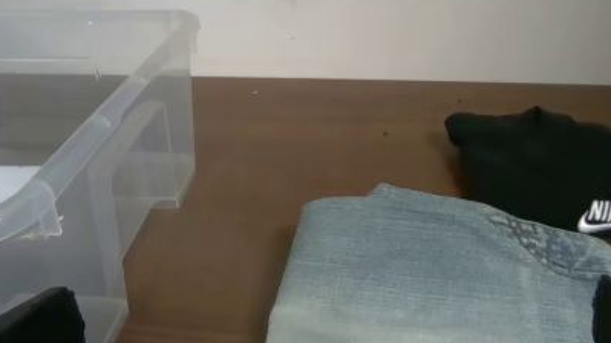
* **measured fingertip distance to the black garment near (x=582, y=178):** 35.3 centimeters
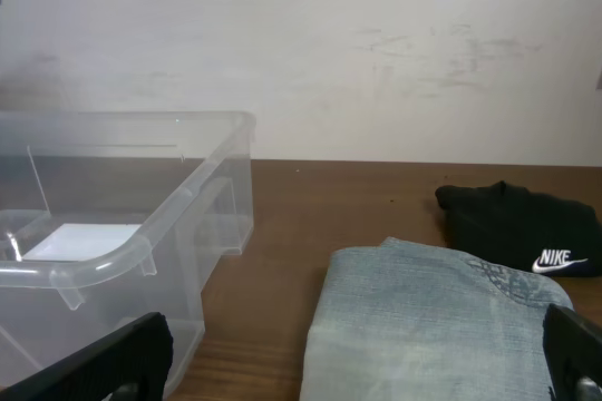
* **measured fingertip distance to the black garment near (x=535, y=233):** 35.3 centimeters
